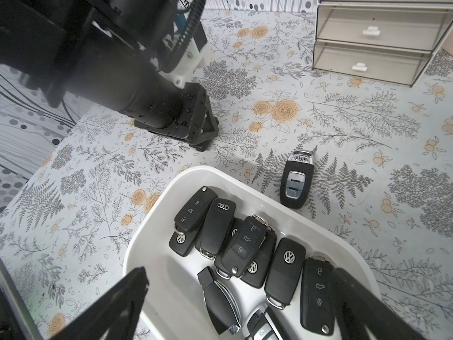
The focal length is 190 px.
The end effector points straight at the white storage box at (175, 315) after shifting 0.070 m to the left and 0.142 m down.
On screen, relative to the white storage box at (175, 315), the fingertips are higher.
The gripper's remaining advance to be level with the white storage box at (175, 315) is 0.059 m.
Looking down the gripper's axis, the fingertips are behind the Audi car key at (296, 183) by 0.161 m.
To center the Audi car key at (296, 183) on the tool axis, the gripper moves 0.077 m to the right and 0.042 m down.
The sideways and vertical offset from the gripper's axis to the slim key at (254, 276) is 0.019 m to the right and 0.117 m down.
